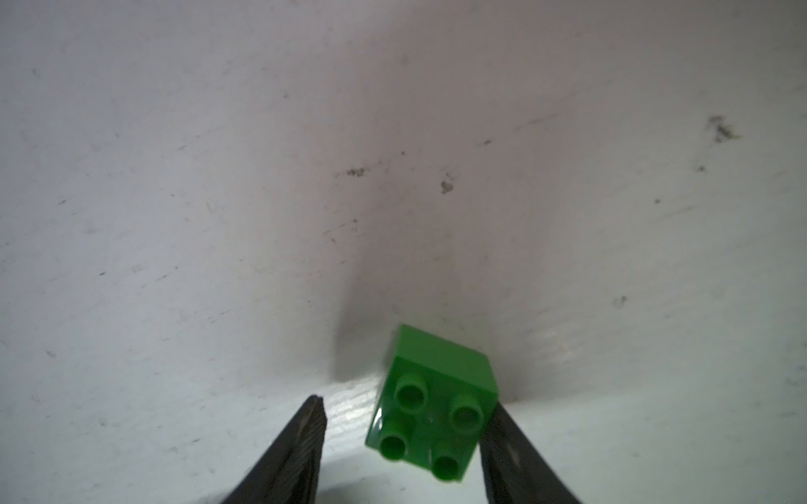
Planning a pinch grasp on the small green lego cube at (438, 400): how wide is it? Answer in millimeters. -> Approx. 30 mm
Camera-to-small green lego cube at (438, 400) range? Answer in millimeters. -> Approx. 82 mm
